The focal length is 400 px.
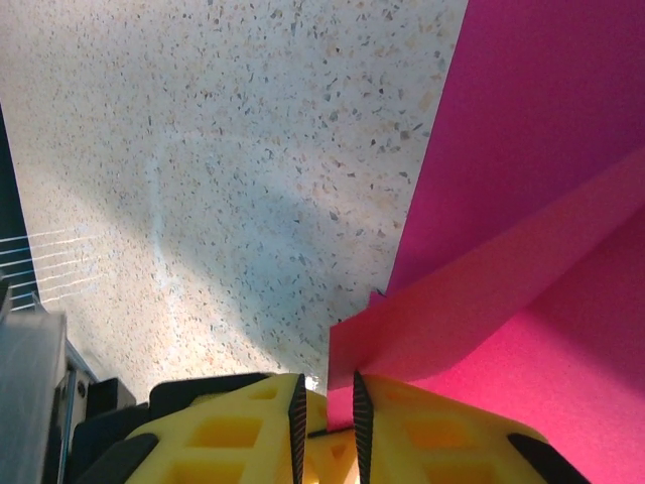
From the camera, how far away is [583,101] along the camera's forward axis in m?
0.087

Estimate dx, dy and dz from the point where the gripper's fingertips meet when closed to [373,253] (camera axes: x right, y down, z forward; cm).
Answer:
(1.6, -3.2, 4.4)

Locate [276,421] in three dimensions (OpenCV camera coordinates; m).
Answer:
(-0.008, 0.029, 0.066)

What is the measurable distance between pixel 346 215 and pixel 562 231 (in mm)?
70

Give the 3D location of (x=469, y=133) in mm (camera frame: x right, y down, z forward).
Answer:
(39, -30, 106)

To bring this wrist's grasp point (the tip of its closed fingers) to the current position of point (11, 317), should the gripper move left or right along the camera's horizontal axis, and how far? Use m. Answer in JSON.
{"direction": "left", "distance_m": 0.059}

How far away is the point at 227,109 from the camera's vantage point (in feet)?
0.577

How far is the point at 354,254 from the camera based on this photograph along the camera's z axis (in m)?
0.144

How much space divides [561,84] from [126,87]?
0.779 ft

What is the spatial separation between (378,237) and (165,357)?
0.729 ft

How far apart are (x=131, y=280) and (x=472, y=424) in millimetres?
294

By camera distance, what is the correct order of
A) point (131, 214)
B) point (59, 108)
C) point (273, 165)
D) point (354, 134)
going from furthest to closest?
1. point (59, 108)
2. point (131, 214)
3. point (273, 165)
4. point (354, 134)

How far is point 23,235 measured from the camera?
55.4 centimetres

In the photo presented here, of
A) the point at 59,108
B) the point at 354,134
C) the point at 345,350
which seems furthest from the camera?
the point at 59,108

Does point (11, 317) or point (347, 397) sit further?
point (347, 397)

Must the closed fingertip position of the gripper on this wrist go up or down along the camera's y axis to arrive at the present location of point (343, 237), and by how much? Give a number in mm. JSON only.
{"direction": "up", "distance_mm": 38}

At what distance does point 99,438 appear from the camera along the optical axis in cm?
11.1

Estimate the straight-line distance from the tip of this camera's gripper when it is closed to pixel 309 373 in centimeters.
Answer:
8.7

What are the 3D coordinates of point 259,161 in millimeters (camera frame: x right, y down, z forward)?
(-27, -36, 168)

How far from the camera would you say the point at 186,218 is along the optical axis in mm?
222

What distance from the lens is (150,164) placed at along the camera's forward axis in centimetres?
23.9

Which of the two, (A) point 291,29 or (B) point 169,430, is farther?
(A) point 291,29

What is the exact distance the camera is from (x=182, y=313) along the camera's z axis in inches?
9.95

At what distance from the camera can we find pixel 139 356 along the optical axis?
12.90 inches

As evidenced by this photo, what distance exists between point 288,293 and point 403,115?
0.091 m

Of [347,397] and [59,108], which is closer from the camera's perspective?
[347,397]

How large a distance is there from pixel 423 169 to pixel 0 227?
0.632 meters
